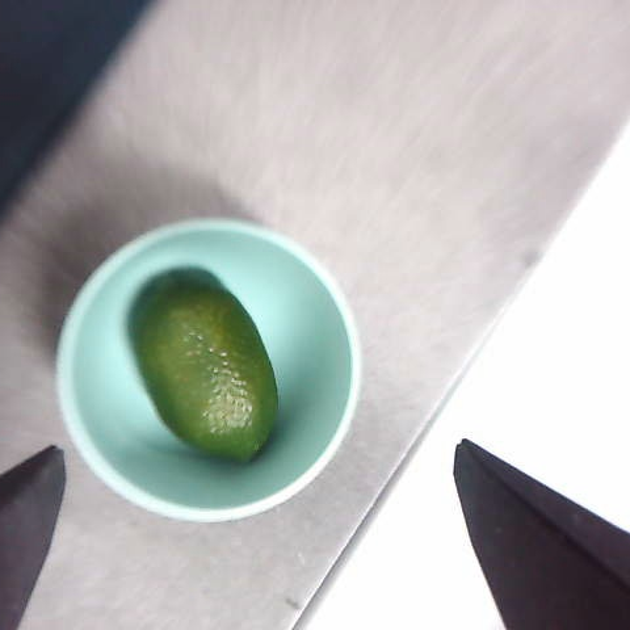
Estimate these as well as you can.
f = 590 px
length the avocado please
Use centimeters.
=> 8.8
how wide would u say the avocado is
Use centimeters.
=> 5.4
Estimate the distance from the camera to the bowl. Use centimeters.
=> 26.7
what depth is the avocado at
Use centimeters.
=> 24.4
